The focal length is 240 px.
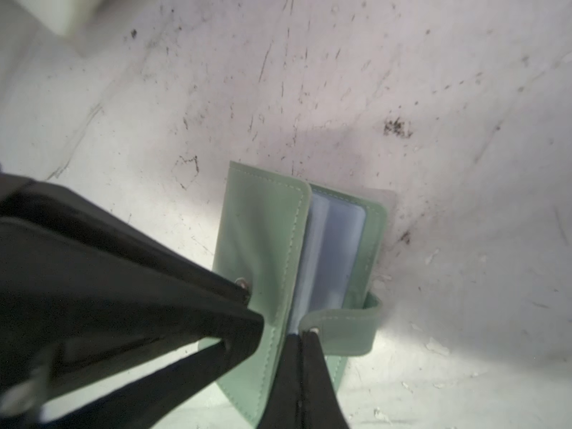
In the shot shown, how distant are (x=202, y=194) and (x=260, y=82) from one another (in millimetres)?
77

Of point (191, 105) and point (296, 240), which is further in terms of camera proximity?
point (191, 105)

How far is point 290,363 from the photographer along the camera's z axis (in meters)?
0.078

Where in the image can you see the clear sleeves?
(332, 241)

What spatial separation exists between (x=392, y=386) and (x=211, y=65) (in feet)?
0.662

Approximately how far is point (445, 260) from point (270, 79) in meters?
0.128

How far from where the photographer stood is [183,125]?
16.9 centimetres

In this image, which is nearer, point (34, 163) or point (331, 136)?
point (331, 136)

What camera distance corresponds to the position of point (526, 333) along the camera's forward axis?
0.314 feet

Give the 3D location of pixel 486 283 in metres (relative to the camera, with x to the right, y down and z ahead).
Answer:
(0.088, 0.028, 0.101)

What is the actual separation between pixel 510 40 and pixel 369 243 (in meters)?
0.097

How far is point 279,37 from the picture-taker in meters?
0.134

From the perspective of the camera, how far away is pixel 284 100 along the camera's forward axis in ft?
0.445

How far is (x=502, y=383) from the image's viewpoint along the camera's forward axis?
101 millimetres

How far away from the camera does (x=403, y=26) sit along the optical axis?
107mm

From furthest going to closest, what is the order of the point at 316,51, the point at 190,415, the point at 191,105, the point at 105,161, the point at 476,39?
the point at 105,161, the point at 190,415, the point at 191,105, the point at 316,51, the point at 476,39

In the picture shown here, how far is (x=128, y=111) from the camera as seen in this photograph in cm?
19.3

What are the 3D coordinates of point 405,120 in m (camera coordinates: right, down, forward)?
(0.057, -0.041, 0.110)
